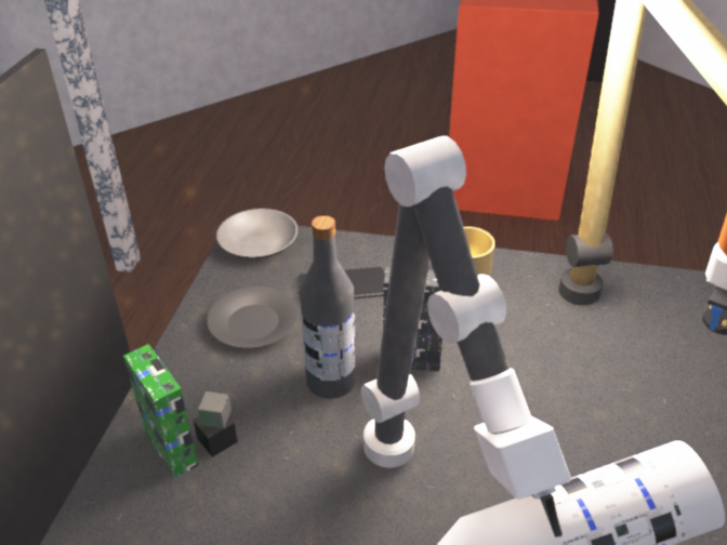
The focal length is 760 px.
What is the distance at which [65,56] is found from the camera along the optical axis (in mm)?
2337

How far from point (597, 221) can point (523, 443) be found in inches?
24.04

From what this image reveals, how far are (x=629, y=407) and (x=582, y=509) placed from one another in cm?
44.6

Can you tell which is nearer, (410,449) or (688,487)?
(688,487)

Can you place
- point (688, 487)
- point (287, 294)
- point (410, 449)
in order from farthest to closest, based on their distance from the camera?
point (287, 294) → point (410, 449) → point (688, 487)

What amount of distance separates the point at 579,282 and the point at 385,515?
0.54 m

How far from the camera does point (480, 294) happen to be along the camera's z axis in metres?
0.76

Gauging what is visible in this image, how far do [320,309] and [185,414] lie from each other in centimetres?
22.8

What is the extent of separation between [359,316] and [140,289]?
1.73 metres

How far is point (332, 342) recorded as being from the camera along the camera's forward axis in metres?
1.07

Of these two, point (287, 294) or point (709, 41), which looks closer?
point (709, 41)

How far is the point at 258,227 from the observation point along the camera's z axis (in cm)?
148.5

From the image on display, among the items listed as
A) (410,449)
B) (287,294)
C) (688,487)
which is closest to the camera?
(688,487)

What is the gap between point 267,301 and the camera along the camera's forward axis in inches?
51.66

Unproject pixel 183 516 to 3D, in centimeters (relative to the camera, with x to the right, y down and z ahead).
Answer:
(-23.8, 32.3, 99.0)

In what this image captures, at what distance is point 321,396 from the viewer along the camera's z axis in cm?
114.9

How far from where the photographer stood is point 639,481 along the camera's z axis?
0.74 m

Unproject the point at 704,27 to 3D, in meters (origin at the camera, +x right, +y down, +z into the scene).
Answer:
(0.385, -0.277, 0.881)

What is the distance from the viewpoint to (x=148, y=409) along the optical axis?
0.99m

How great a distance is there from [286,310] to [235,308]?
0.298 feet

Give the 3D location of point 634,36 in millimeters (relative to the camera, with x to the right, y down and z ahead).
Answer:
(370, -324, 1063)

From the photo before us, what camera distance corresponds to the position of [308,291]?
3.398ft
